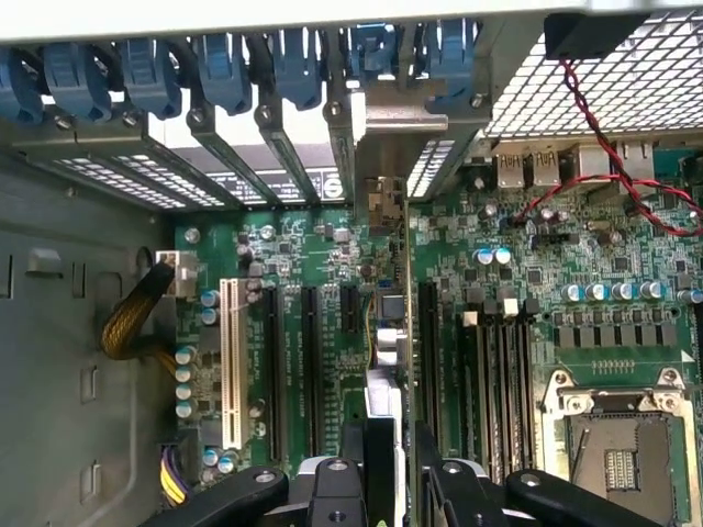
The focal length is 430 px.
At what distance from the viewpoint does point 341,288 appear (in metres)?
0.23

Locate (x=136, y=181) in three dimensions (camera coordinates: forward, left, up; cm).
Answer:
(17.3, 8.6, 3.5)

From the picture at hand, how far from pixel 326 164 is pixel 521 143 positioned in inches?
3.87

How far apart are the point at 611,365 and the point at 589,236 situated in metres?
0.07

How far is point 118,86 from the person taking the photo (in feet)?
0.41

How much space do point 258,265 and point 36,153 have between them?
0.12m

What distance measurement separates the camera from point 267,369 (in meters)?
0.23

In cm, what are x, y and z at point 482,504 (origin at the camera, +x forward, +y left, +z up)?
(8.8, -2.7, -4.9)

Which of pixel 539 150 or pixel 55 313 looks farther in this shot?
pixel 539 150

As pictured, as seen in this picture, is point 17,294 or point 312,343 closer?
point 17,294

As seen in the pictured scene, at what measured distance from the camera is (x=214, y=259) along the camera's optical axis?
0.772ft

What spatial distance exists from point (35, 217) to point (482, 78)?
0.504 feet

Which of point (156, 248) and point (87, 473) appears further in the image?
point (156, 248)

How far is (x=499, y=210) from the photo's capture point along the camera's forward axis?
9.07 inches

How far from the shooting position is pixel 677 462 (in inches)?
8.62

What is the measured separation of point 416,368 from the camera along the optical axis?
0.741 ft

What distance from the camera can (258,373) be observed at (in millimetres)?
230

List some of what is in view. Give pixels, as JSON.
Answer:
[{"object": "gpu", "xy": [387, 351]}]
